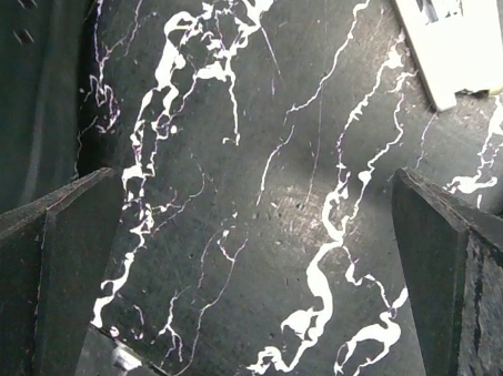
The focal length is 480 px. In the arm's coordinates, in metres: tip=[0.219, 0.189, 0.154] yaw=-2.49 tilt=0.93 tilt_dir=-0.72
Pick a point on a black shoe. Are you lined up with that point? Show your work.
Black shoe: pixel (11, 46)
Spot straight below the gripper: (325, 158)
Offset right in the picture ≈ -0.174 m
Offset up in the picture ≈ 0.067 m
Picture right, in the arm's axes = (cos(yaw), sin(yaw)) = (cos(-2.49), sin(-2.49)) = (-0.795, -0.606)
Picture up, in the arm's axes = (-sin(yaw), cos(yaw)) = (0.606, -0.795)
Move = offset right * picture right + offset up * picture up = -0.174 * (-0.795, -0.606) + 0.067 * (0.606, -0.795) = (0.179, 0.052) m
Target = tip + move = (0.219, 0.189) + (0.179, 0.052) = (0.398, 0.241) m
Distance to move = sqrt(0.179^2 + 0.052^2) = 0.186 m
Lined up (within 0.02 m)? 0.186 >= 0.02, so no
